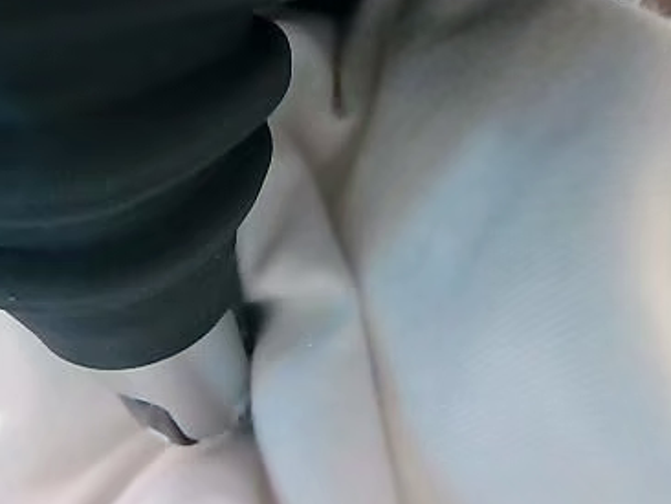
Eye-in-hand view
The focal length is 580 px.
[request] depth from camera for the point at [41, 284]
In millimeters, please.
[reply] 64
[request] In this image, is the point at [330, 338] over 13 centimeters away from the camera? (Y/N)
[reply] N.
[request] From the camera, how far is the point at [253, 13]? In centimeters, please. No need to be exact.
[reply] 7
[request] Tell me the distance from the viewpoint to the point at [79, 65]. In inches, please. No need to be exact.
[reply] 2
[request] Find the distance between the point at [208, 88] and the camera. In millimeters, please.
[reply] 68
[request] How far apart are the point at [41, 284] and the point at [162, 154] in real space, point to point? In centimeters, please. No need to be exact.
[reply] 2
